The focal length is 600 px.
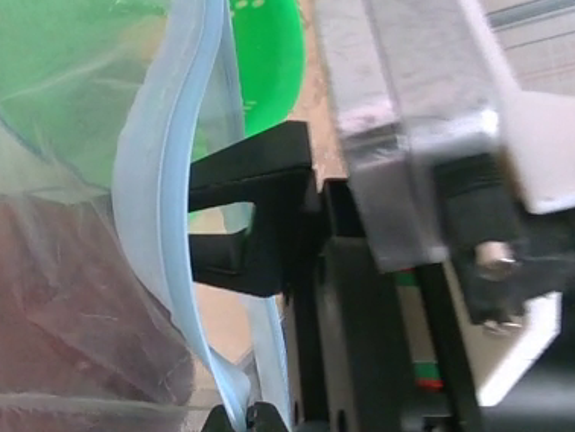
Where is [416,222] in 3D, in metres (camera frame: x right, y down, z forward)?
(0.021, 0.001, 0.099)

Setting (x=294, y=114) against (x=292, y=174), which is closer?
(x=292, y=174)

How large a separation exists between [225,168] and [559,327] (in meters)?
0.094

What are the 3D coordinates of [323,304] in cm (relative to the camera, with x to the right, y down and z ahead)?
(0.9, 2.3, 15.1)

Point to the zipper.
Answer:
(151, 171)

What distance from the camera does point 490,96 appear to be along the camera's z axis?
0.085m

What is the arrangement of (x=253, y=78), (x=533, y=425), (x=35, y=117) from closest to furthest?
(x=533, y=425), (x=35, y=117), (x=253, y=78)

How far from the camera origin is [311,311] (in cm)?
17.3

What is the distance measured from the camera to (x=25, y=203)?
1.040ft

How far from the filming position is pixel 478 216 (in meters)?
0.083

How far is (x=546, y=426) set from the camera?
5.75 inches

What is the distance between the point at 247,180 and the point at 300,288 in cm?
3.9

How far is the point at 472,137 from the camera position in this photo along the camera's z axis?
0.085 m

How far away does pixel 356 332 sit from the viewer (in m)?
0.134

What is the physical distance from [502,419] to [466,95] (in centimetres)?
9.0

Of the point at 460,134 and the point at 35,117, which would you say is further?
the point at 35,117

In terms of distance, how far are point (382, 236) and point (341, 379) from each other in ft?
0.146

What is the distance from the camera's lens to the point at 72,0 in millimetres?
352
